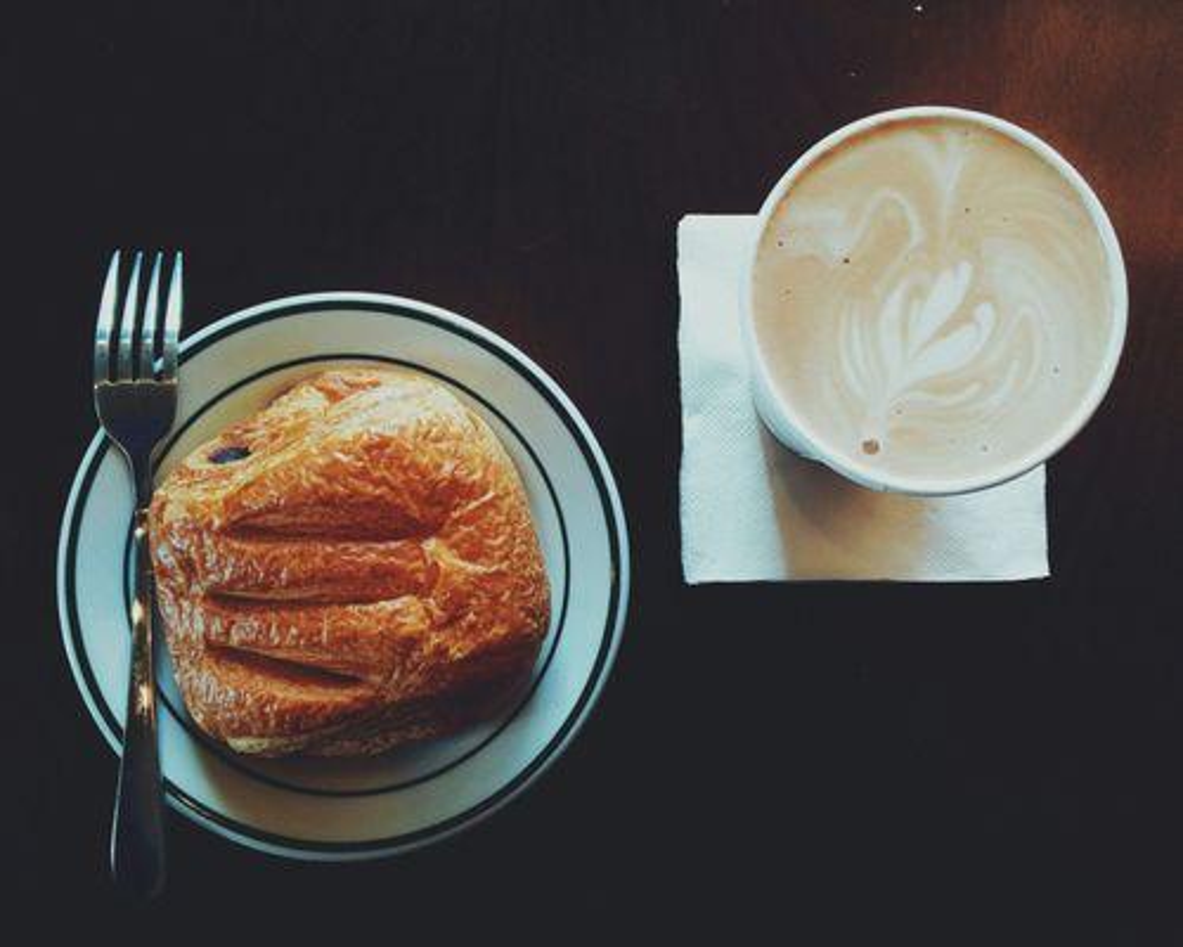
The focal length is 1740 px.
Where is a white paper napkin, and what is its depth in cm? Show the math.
Position in the image: (805, 495)
Edges: (682, 368), (1042, 576)
Size in pixels = sqrt((1042 - 682)**2 + (576 - 368)**2) = 416 px
Physical size ~ 12.2 cm
Distance from the camera = focal length * physical size / size in pixels = 1740 * 12.2 / 416 = 51.0 cm
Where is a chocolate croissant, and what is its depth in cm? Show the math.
Position in the image: (348, 569)
Edges: (173, 664), (514, 479)
Size in pixels = sqrt((514 - 173)**2 + (664 - 479)**2) = 388 px
Physical size ~ 10.9 cm
Distance from the camera = focal length * physical size / size in pixels = 1740 * 10.9 / 388 = 48.9 cm
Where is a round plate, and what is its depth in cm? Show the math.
Position in the image: (408, 772)
Edges: (275, 853), (445, 313)
Size in pixels = sqrt((445 - 275)**2 + (853 - 313)**2) = 566 px
Physical size ~ 16.6 cm
Distance from the camera = focal length * physical size / size in pixels = 1740 * 16.6 / 566 = 51.0 cm
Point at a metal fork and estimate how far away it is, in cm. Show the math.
Position in the image: (138, 441)
Edges: (138, 256), (143, 896)
Size in pixels = sqrt((143 - 138)**2 + (896 - 256)**2) = 640 px
Physical size ~ 18.7 cm
Distance from the camera = focal length * physical size / size in pixels = 1740 * 18.7 / 640 = 50.8 cm
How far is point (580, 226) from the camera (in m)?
0.533
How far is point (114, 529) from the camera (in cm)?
50.8
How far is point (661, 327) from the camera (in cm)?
53.5
